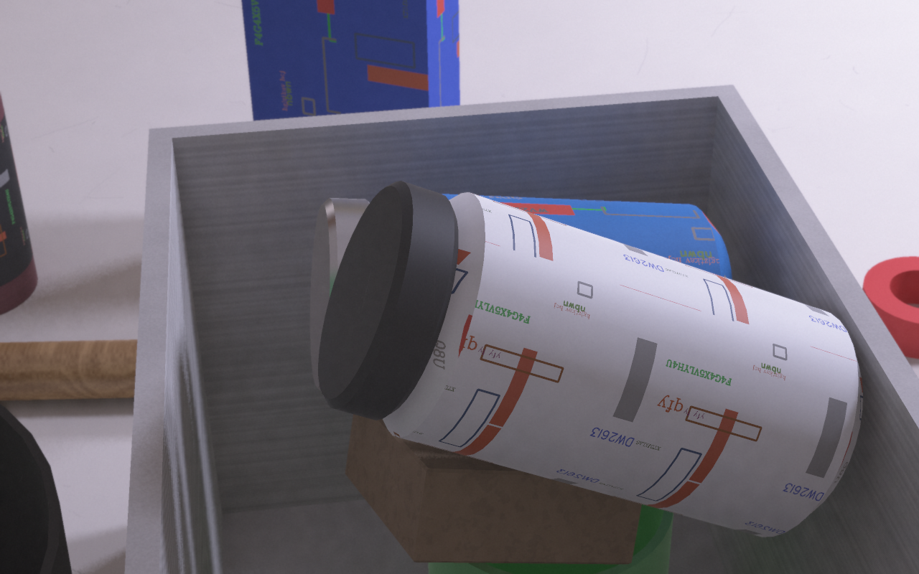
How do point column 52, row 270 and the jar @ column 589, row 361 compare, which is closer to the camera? jar @ column 589, row 361
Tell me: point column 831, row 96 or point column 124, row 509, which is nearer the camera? point column 124, row 509
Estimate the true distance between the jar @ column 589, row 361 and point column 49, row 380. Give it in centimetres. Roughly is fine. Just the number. 34
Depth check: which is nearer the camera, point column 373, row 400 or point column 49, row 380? point column 373, row 400
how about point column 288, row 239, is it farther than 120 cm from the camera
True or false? False.
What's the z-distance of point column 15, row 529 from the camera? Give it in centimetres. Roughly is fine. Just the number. 51
